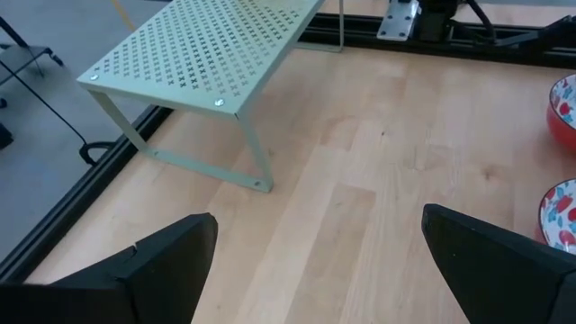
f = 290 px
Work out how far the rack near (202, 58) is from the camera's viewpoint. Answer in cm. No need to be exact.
31 centimeters
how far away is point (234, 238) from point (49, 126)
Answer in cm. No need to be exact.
222 centimeters
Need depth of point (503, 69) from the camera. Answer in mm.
428 millimeters
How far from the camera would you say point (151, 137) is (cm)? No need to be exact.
45 centimeters
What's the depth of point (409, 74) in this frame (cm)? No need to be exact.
45 centimeters
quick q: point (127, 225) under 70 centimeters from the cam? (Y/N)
Y
